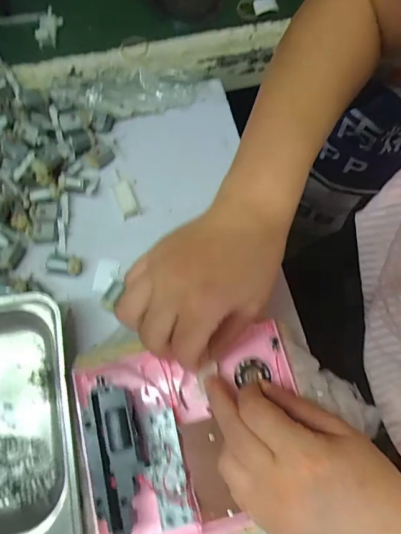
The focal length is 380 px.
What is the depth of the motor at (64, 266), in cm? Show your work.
Edge pixels: (46, 261), (82, 267)
True size ≈ 3.4 cm
Size in the image = √((82 − 46)² + (267 − 261)²) = 36 px
Depth = focal length × true size / size in the image = 380 × 3.4 / 36 = 35.9 cm
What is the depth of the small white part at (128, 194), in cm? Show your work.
Edge pixels: (114, 169), (133, 217)
True size ≈ 5.2 cm
Size in the image = √((133 − 114)² + (217 − 169)²) = 52 px
Depth = focal length × true size / size in the image = 380 × 5.2 / 52 = 38.0 cm
